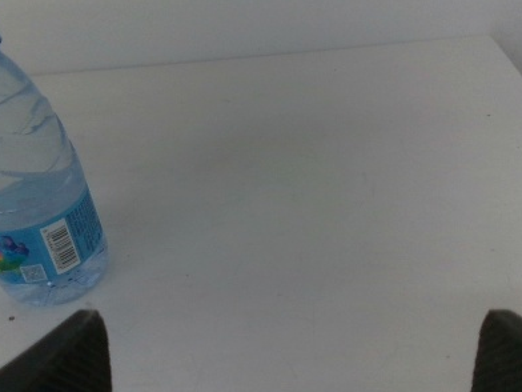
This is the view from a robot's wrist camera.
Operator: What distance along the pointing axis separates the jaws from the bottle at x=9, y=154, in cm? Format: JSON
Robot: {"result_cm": 18.6}
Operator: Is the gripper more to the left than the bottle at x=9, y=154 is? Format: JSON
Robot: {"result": false}
